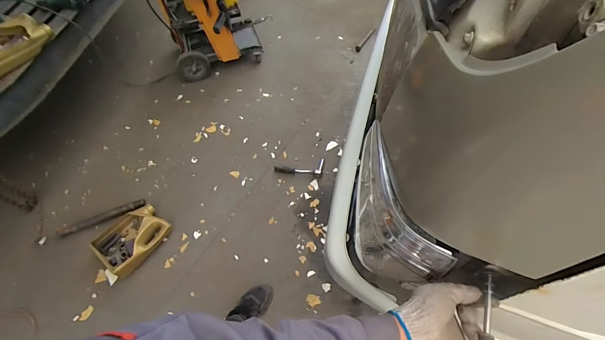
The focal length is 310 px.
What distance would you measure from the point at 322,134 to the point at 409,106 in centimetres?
125.1

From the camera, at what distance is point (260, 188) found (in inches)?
61.49

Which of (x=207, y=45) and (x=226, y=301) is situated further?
(x=207, y=45)

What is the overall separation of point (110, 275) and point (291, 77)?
56.77 inches

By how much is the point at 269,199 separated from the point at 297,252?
0.995 feet

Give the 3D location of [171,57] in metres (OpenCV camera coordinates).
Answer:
(-0.948, -0.814, 2.252)

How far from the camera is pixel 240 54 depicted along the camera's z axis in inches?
76.90

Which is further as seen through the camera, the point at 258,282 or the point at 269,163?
the point at 269,163

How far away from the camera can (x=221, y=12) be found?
165.8 centimetres

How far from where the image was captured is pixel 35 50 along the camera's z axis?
141.1cm

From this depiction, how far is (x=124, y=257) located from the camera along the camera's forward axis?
139.9cm

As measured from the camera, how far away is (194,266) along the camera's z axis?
1360mm

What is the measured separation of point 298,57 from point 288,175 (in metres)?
0.904

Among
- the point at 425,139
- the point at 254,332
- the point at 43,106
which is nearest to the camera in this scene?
the point at 254,332

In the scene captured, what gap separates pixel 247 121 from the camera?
1.772m

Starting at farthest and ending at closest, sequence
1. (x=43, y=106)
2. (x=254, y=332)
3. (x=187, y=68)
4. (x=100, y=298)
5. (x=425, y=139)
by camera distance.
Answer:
(x=187, y=68)
(x=43, y=106)
(x=100, y=298)
(x=425, y=139)
(x=254, y=332)

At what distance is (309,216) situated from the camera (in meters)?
1.476

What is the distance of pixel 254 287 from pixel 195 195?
1.769 ft

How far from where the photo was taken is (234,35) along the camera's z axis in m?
1.962

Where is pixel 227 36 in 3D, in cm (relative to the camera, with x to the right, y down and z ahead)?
(-44.4, -78.8, 183.5)

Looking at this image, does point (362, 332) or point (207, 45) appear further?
point (207, 45)

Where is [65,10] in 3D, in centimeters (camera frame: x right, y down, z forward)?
(-116.4, -78.3, 152.6)

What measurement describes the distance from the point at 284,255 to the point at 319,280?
0.189 meters
